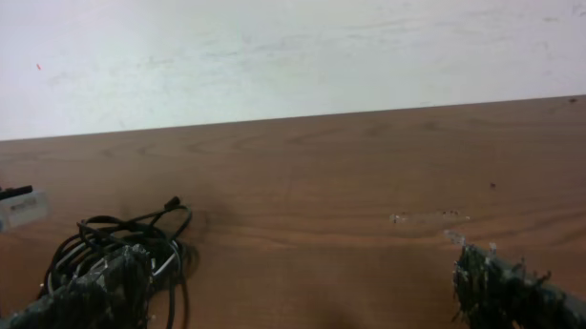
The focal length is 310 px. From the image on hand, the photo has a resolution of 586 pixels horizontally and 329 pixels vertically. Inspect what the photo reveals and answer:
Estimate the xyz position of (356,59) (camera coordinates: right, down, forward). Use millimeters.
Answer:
(109, -179, 528)

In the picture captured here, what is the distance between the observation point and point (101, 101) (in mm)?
664

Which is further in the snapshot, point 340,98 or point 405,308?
point 340,98

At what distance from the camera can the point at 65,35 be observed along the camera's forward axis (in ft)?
1.977

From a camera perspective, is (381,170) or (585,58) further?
(585,58)

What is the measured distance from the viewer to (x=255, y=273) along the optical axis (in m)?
0.303

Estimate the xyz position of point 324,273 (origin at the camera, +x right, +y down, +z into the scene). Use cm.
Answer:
(3.0, 10.2, 29.0)

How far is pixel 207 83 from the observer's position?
60.0cm

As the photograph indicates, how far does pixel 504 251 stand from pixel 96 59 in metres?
0.735

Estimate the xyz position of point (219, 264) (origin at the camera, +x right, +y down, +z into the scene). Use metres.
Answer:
(-0.075, 0.104, 0.321)

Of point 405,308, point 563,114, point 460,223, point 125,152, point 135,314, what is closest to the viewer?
point 135,314

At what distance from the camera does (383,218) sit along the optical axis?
0.340 meters

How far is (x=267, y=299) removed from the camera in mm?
276

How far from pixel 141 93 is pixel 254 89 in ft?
0.799

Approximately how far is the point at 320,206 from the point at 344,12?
323mm

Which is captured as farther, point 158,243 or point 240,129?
point 240,129

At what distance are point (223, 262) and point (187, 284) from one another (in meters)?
0.040

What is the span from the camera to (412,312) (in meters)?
0.245

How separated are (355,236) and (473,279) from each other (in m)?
0.247

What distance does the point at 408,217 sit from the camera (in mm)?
333

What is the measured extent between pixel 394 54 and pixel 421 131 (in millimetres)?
137

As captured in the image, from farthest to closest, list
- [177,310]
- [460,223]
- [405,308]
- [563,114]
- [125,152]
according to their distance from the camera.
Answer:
[125,152]
[563,114]
[460,223]
[177,310]
[405,308]

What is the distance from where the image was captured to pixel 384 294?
26.3 centimetres
